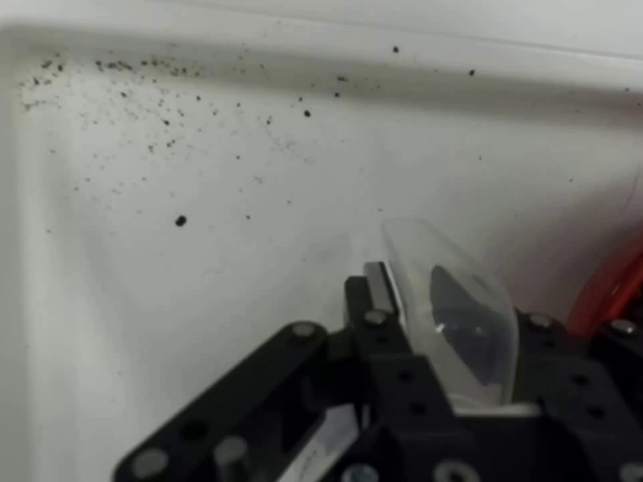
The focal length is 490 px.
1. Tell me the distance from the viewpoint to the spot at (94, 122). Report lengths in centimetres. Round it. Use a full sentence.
The photo places the spot at (94, 122) at a depth of 18 cm.
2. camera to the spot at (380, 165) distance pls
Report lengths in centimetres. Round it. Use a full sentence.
The spot at (380, 165) appears at a camera distance of 19 cm.
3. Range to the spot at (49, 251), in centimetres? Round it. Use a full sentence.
The spot at (49, 251) sits 19 cm from the camera.
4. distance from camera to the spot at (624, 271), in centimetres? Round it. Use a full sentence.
The camera is separated from the spot at (624, 271) by 15 cm.
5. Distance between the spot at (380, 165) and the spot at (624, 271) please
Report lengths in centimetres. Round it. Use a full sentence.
The distance separating the spot at (380, 165) and the spot at (624, 271) is roughly 9 cm.
